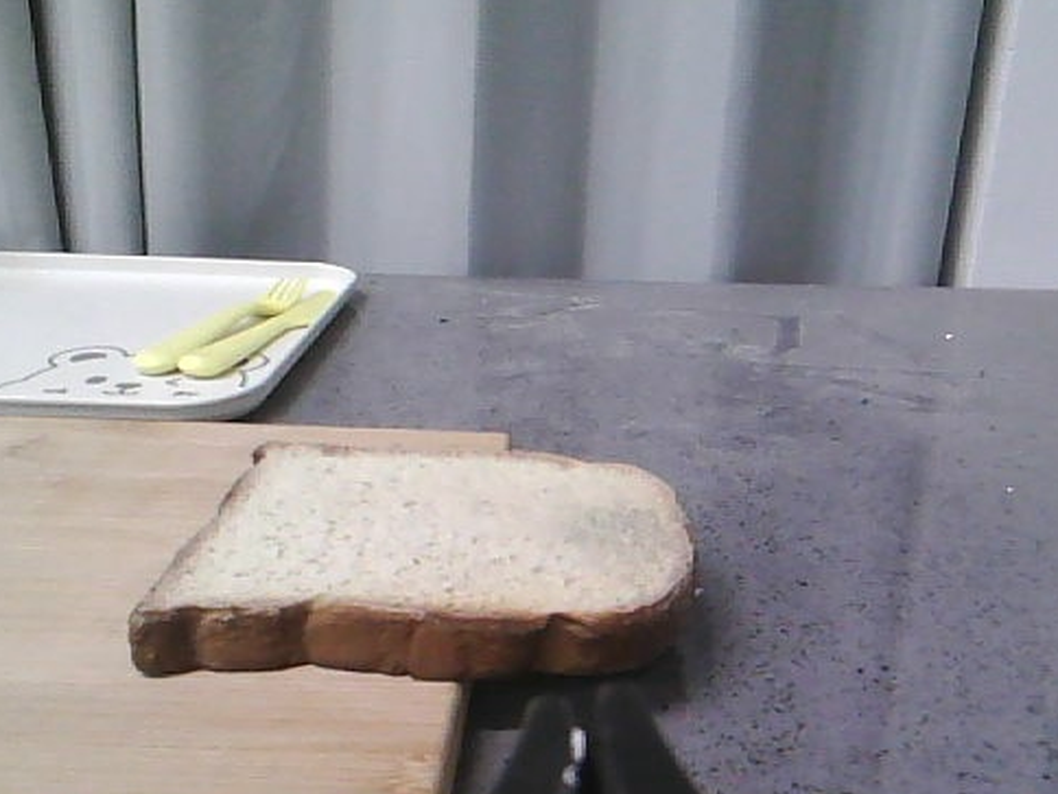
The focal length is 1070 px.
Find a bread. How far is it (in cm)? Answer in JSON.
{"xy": [462, 567], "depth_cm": 28.4}
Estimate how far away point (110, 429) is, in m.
0.410
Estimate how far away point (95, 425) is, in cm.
41.1
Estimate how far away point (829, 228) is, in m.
0.741
